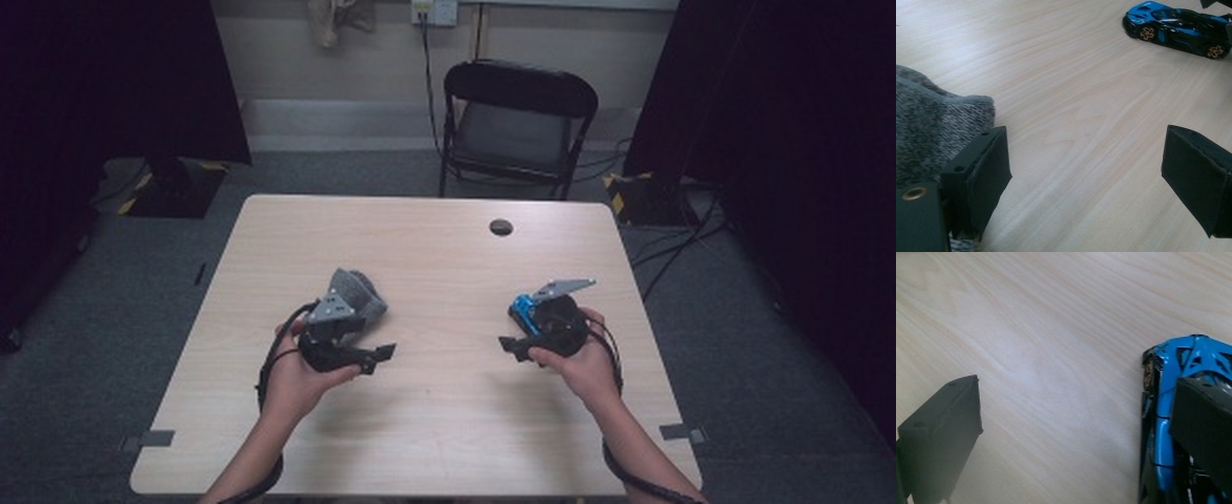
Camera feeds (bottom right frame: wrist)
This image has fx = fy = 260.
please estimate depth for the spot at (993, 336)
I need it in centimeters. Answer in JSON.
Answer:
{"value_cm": 19.2}
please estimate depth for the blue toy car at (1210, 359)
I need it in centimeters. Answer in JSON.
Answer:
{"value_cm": 15.5}
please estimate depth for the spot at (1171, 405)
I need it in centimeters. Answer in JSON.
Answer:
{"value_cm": 14.1}
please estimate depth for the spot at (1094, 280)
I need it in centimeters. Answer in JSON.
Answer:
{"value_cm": 21.2}
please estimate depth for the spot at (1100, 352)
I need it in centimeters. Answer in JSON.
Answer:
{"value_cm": 18.4}
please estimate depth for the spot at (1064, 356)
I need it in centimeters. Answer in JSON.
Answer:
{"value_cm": 18.3}
